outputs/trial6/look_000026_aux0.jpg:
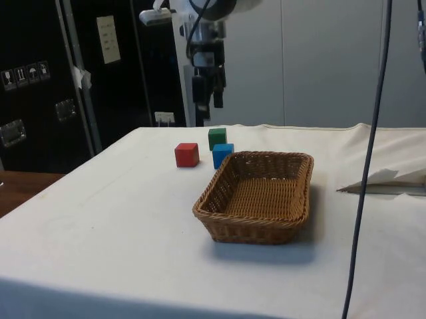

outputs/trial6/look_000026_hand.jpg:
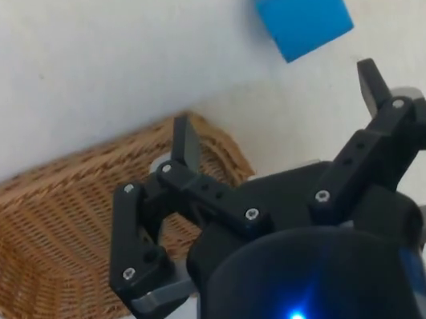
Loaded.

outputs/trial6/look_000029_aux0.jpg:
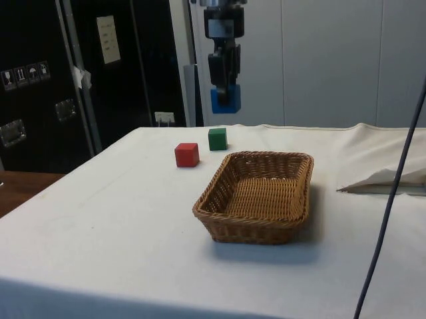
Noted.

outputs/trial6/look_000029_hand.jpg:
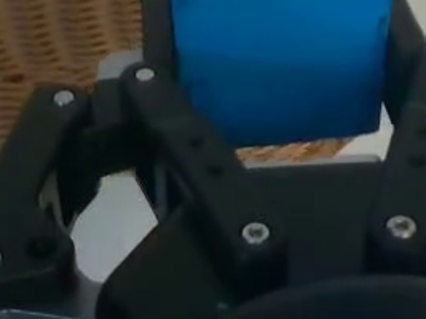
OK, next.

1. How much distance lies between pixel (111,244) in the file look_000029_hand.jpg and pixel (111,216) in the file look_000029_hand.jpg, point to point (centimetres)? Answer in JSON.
{"result_cm": 2.2}
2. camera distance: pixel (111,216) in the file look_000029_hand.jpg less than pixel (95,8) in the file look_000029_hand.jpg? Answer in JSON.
{"result": false}
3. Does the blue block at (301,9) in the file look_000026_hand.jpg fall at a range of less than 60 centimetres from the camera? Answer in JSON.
{"result": true}
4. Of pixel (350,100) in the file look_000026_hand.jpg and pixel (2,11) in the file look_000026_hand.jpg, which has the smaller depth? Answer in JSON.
{"result": "pixel (2,11) in the file look_000026_hand.jpg"}
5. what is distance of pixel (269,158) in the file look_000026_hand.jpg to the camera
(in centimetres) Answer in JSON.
{"result_cm": 45.3}
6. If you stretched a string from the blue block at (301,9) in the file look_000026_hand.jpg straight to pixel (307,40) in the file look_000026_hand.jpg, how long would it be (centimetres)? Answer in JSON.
{"result_cm": 2.2}
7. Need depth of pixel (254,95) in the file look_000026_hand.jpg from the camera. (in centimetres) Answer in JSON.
{"result_cm": 41.1}
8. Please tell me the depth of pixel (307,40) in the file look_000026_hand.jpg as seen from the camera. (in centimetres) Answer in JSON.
{"result_cm": 32.7}
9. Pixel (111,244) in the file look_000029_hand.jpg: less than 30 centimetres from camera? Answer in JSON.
{"result": false}
